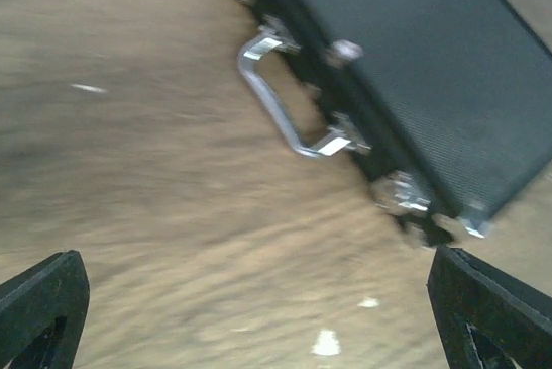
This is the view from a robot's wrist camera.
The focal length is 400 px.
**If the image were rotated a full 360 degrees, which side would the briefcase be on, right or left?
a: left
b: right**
b

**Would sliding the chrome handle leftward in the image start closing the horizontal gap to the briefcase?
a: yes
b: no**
b

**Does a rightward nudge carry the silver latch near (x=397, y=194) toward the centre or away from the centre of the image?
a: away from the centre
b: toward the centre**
a

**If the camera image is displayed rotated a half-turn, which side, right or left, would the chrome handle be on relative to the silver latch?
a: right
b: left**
a

